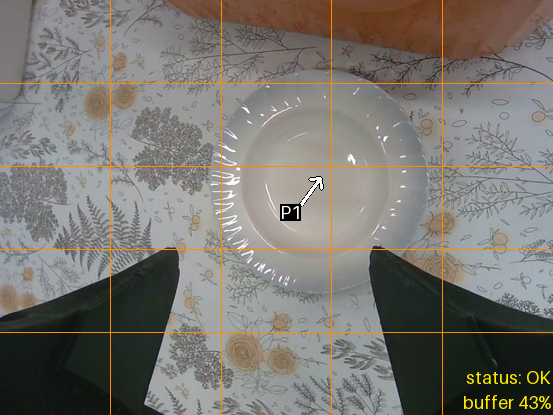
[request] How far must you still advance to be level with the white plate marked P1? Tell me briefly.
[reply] 135 mm from the fingertips.
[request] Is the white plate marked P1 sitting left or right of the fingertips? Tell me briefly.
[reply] Right!
